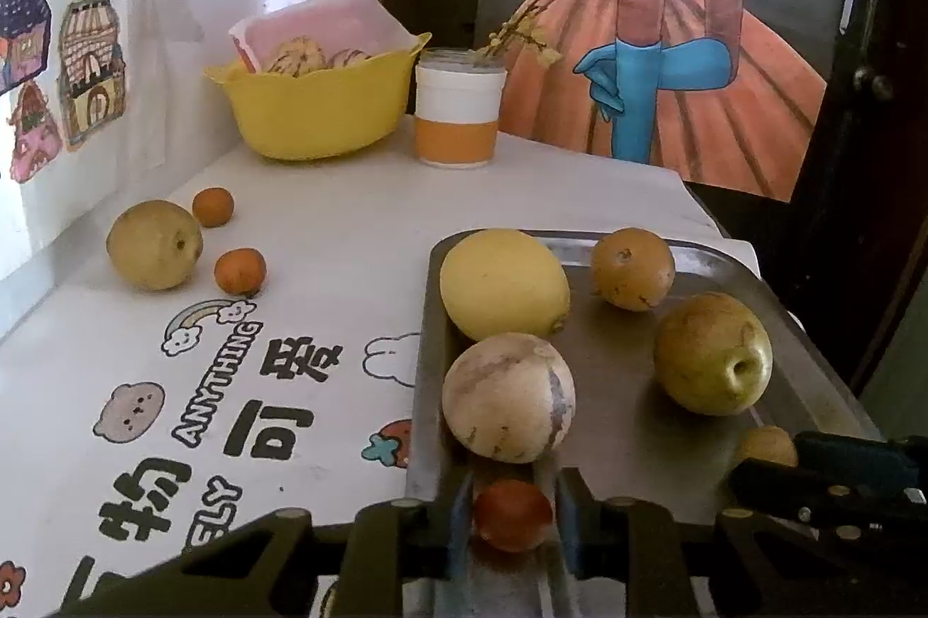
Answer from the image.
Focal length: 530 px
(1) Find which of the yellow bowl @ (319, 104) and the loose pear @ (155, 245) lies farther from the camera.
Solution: yellow bowl
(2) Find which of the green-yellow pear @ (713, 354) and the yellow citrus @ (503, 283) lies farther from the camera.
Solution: yellow citrus
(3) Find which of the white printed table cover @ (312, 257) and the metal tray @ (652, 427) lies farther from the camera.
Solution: white printed table cover
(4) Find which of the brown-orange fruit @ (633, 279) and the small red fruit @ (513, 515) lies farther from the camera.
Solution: brown-orange fruit
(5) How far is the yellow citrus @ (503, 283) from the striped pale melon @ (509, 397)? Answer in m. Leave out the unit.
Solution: 0.068
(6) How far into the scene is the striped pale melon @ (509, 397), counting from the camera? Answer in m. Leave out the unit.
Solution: 0.174
